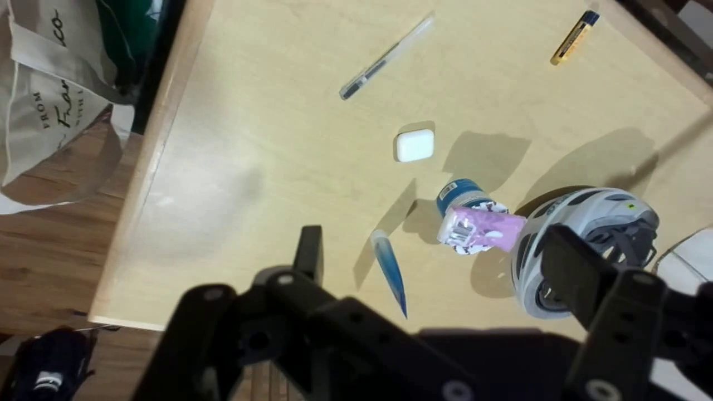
Checking: how far is the point at (523,122) from the point at (386,18), in cm? Roughly is fine. Answer in a sentence.
distance from the point at (523,122) to the point at (386,18) is roughly 27 cm
Please report the distance between the lens and the point at (9,260). Measure in cm. Roughly is fine. Tell me briefly.
The scene depth at the point at (9,260) is 173 cm.
I'd like to know the distance between the point at (491,252) and the point at (86,342). Measure in cm. Roughly is fine. Answer in a sentence.
Going straight from the point at (491,252) to the point at (86,342) covers 211 cm.
